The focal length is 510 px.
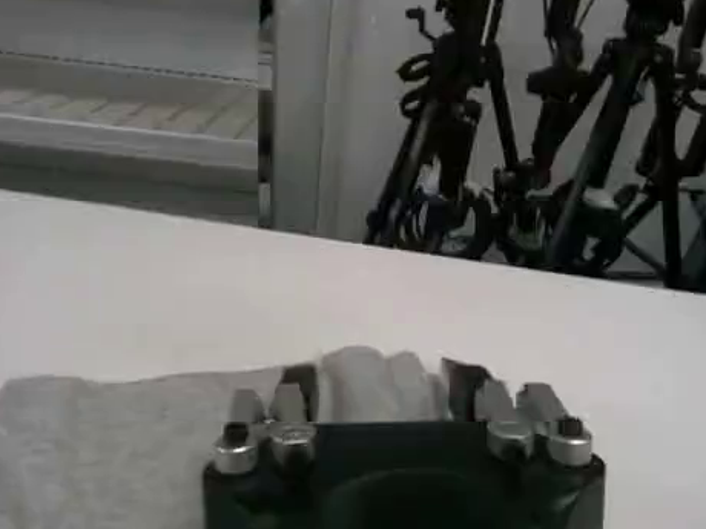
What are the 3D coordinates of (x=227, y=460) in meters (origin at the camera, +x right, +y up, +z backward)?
(-0.033, -0.052, -0.136)

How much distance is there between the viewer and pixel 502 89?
830 millimetres

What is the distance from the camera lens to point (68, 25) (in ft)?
3.20

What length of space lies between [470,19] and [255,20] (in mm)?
497

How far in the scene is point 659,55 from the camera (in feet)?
2.56

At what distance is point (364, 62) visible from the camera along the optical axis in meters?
1.04

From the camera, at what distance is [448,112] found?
2.296 ft

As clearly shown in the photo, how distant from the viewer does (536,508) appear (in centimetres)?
12.6

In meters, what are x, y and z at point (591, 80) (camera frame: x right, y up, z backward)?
(0.367, 0.283, -0.767)

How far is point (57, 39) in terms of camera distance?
3.193 ft

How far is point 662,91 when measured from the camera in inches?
32.25
